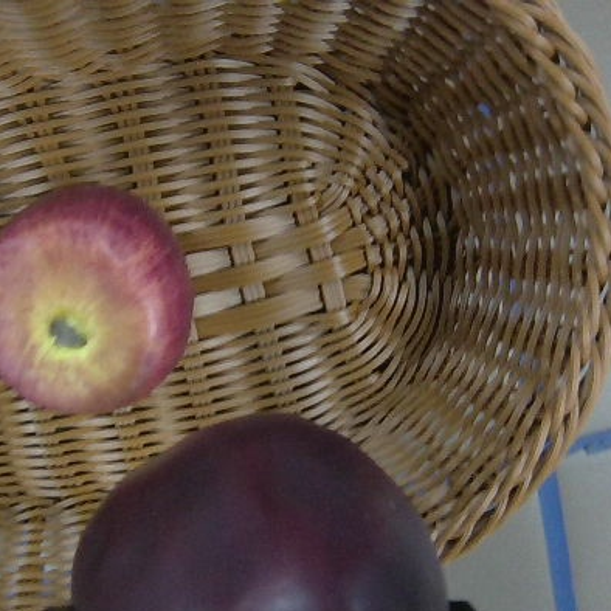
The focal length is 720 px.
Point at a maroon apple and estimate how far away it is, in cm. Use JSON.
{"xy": [261, 600], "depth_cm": 11.1}
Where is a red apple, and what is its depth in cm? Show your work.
Pixel: (81, 301)
Opposite edges: (6, 381), (165, 222)
Size in pixels = sqrt((165 - 6)^2 + (381 - 222)^2) = 225 px
Real size: about 7.3 cm
Distance from the camera = focal length * real size / size in pixels = 720 * 7.3 / 225 = 23.4 cm
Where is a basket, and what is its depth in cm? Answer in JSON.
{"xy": [388, 182], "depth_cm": 28.4}
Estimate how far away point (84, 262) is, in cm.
21.9
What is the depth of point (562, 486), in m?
0.33
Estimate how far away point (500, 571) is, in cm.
34.1
